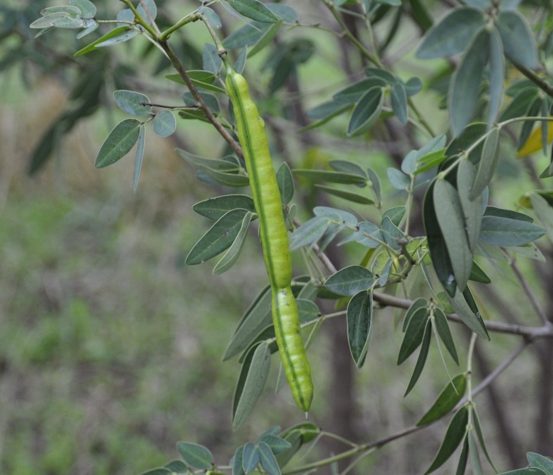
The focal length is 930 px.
The long green pod at (271,237) lies at a distance from the spot at (490,36) of about 12.0 cm.
The photo places the green leaf at (437,244) at a depth of 34.2 cm.
The distance from the camera to the spot at (309,228) is 36.4 cm.
